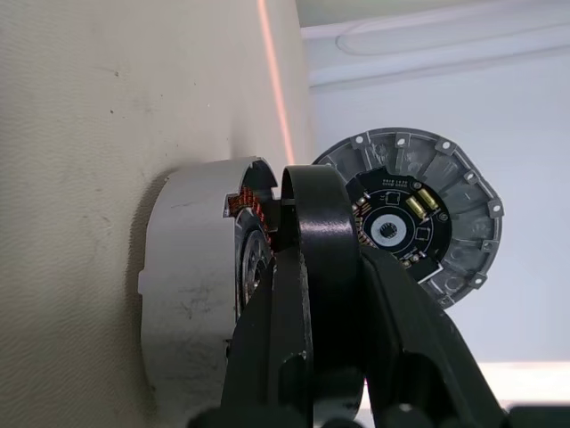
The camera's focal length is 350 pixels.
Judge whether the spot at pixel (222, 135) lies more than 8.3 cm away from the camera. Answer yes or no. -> yes
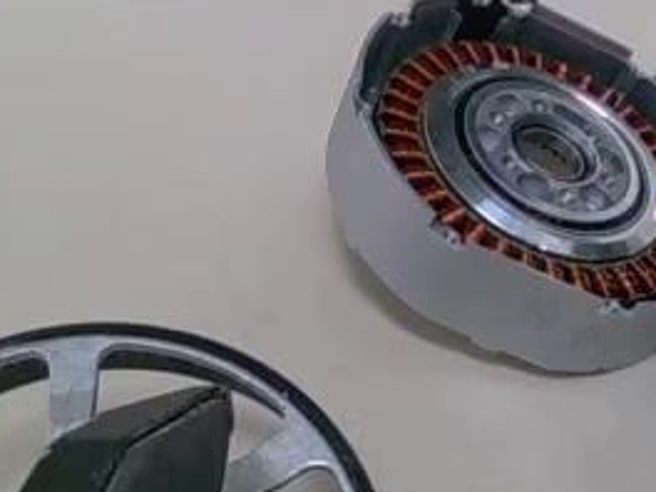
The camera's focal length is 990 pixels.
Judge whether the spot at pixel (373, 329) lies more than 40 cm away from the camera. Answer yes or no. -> no
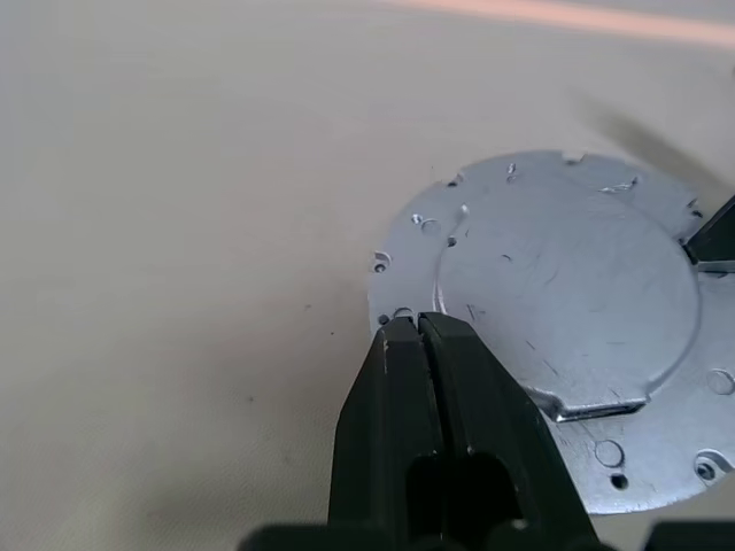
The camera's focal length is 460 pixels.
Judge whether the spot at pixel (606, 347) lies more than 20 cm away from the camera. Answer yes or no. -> no
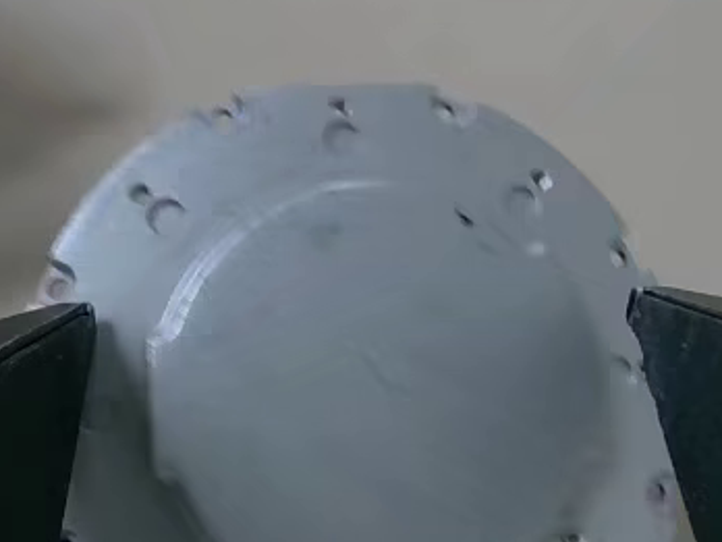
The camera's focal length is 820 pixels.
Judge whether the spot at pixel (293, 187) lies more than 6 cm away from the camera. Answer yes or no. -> yes
